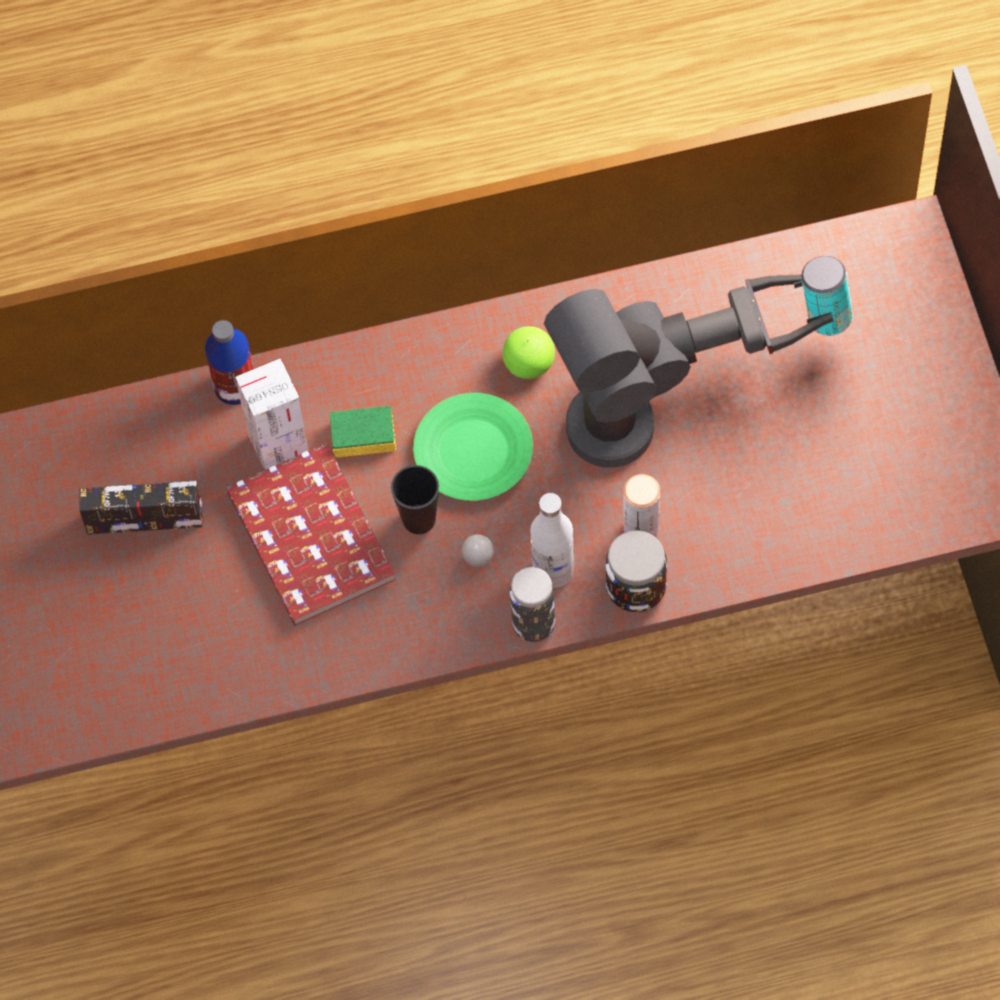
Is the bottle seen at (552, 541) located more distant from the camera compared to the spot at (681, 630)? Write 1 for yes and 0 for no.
0
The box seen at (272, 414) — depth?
about 508 centimeters
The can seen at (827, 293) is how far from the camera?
about 511 centimeters
